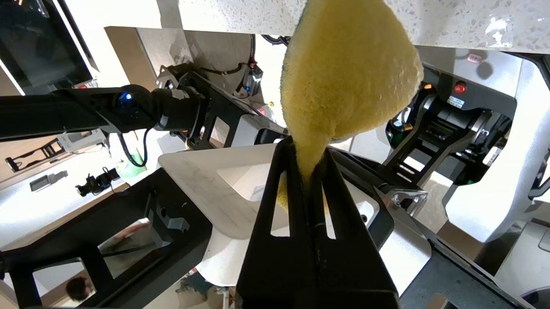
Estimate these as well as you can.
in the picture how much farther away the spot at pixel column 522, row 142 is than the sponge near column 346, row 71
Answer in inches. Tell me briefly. Roughly 25.1 in.
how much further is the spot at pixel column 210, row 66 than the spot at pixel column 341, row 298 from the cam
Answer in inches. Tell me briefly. About 82.3 in further away.
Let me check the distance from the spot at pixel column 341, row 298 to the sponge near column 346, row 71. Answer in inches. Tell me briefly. ~2.9 in
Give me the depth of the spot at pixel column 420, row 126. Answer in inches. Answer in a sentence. I'd estimate 36.2 in.
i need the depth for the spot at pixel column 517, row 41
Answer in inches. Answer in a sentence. It's about 7.3 in away.
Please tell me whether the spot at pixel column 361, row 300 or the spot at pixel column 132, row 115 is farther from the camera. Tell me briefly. the spot at pixel column 132, row 115
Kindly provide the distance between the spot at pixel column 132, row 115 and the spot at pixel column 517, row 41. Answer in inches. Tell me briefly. roughly 21.0 in
